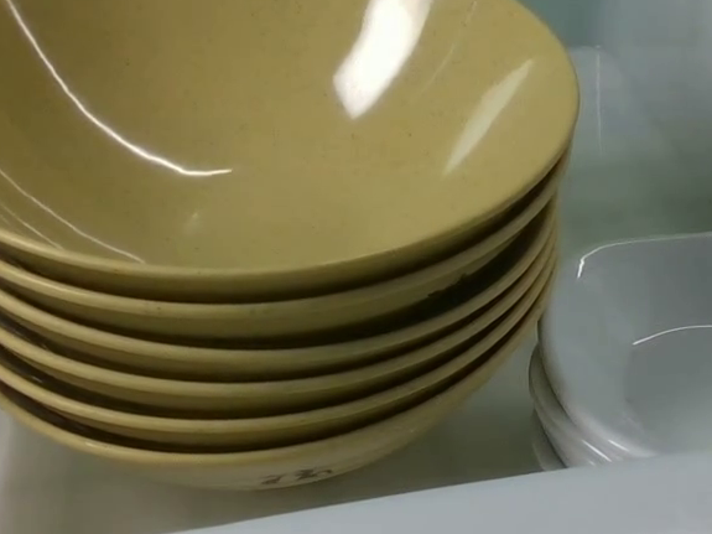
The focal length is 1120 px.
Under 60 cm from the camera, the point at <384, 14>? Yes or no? Yes
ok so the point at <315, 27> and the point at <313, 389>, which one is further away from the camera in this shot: The point at <315, 27>
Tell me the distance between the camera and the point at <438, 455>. 43.9 cm
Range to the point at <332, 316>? 30.8 cm
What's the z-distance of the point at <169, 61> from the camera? 45.7 cm
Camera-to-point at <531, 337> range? 46.6 cm
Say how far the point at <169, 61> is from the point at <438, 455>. 19.2 cm
